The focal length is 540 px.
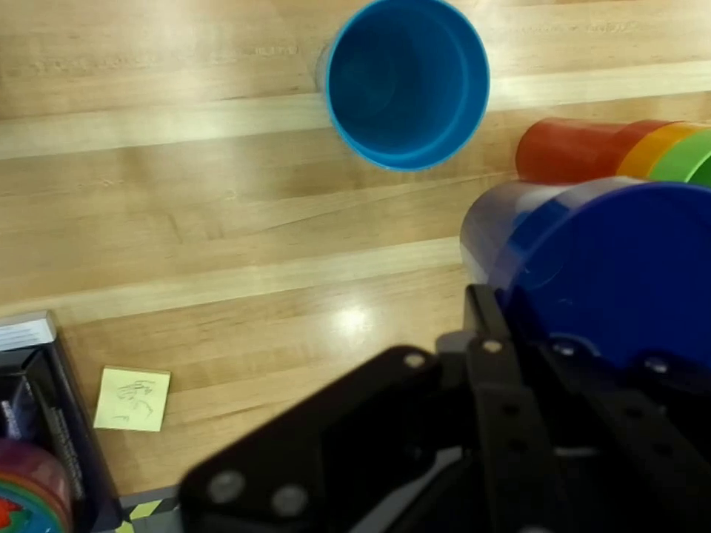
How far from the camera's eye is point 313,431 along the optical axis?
0.10 meters

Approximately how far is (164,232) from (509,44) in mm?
311

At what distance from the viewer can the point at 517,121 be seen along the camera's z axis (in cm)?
45.1

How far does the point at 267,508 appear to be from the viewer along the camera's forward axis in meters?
0.09

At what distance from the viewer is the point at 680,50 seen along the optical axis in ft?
1.49

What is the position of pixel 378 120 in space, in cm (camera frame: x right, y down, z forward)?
(1.8, -11.2, 41.5)

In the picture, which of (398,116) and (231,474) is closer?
(231,474)

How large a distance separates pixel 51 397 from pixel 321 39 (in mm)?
334

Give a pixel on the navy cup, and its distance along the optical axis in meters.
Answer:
[657,275], 0.197 meters

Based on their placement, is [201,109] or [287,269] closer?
[201,109]

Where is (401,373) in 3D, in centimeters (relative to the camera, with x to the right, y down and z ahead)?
(1.0, 2.3, 11.5)

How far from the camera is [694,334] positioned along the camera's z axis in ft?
0.59

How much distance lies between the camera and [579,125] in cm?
39.4

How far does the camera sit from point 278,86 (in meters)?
0.41

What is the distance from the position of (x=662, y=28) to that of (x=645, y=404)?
1.538 feet

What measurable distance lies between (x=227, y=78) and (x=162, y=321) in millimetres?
201

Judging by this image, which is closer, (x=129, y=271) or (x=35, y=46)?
(x=35, y=46)

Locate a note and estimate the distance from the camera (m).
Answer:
[132, 398], 0.466 m

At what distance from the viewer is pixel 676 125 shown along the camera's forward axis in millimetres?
307
